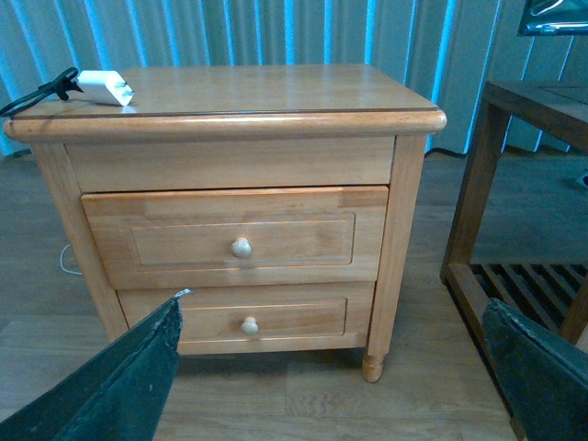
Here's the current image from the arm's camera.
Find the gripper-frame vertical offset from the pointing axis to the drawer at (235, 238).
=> 183 mm down
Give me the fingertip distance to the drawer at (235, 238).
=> 383 mm
